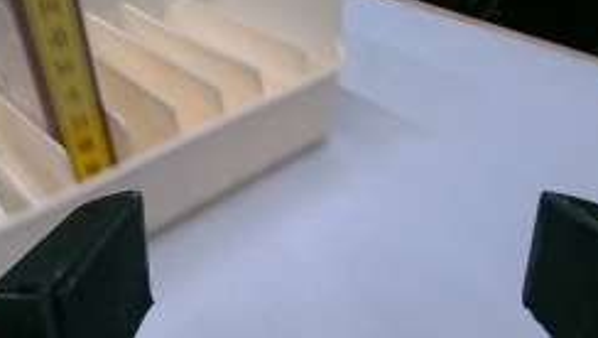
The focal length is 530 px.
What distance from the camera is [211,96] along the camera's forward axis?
249 mm

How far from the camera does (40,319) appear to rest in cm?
6.3

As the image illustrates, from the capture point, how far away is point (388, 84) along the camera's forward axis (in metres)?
0.38

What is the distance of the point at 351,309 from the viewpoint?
0.729 ft

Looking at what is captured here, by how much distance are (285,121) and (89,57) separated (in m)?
0.10

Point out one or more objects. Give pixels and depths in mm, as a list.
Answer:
- box (35,45): 196 mm

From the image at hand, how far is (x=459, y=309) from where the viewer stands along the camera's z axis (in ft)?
0.73

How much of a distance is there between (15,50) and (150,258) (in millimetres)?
103

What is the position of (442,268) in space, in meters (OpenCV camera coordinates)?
(0.065, 0.046, 0.242)

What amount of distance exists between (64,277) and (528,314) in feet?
0.68

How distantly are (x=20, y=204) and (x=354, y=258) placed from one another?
0.17 meters

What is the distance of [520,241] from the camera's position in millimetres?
258

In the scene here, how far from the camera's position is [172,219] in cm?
25.1

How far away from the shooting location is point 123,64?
298 mm

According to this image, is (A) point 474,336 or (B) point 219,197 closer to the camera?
(A) point 474,336

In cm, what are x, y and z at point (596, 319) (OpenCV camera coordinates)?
(4.6, 2.4, 8.2)

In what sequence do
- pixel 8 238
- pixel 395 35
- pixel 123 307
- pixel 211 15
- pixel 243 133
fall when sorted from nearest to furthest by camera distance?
pixel 123 307
pixel 8 238
pixel 243 133
pixel 211 15
pixel 395 35
